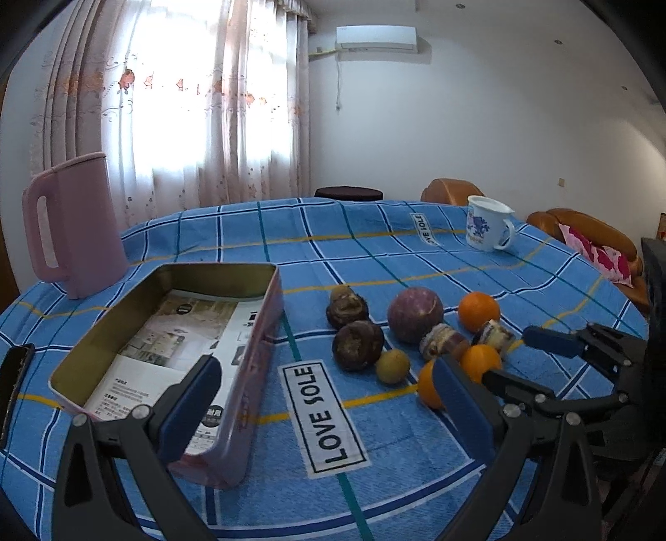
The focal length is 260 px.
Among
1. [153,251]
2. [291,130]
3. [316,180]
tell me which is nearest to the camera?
[153,251]

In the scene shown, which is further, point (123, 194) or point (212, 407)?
point (123, 194)

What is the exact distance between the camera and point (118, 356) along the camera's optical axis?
6.84 inches

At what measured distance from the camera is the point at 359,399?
0.163 m

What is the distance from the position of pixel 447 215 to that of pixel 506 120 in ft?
8.100

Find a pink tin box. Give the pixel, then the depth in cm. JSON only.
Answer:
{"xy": [254, 387], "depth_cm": 14.7}

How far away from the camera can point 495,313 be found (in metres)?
0.211

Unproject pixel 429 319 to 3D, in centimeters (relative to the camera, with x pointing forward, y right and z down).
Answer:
(19.0, 8.3, 2.8)

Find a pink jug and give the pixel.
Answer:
(75,224)

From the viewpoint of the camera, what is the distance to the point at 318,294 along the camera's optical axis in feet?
0.943

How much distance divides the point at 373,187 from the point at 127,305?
2.560 m

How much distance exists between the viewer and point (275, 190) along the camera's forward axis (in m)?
2.030

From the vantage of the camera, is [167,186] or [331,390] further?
[167,186]

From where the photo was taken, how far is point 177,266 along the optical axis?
0.253 metres

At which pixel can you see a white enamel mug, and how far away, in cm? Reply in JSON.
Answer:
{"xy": [487, 222], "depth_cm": 41.1}

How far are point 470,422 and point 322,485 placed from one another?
0.299 ft

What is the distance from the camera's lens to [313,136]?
7.683 feet

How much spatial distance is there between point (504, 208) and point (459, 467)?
0.492 meters

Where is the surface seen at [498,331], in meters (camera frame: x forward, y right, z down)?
(0.179, 0.148, 0.040)

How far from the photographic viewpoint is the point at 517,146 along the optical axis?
1762 millimetres

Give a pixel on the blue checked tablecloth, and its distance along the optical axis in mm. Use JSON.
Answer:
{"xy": [374, 258], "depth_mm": 380}
